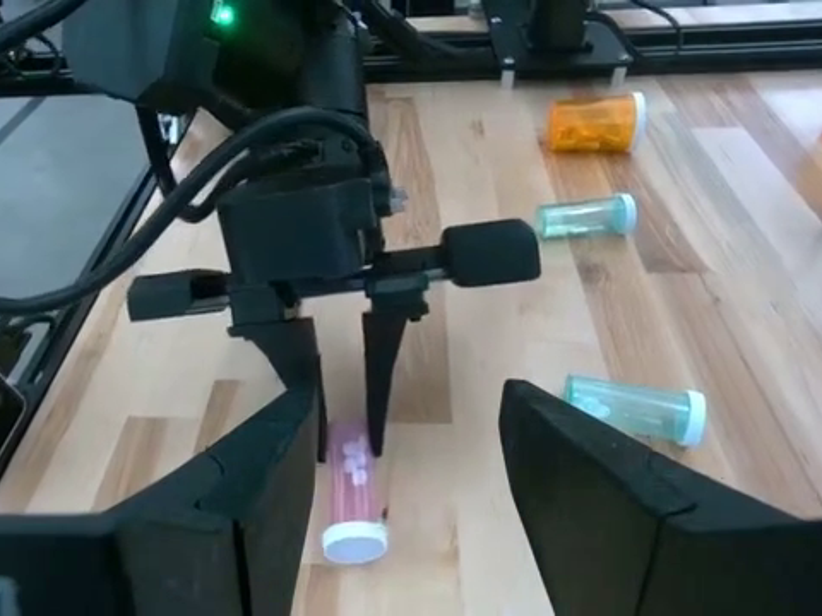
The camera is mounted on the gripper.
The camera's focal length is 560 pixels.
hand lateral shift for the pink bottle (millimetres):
left 11
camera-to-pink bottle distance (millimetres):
235
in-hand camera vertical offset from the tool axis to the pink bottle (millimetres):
down 114
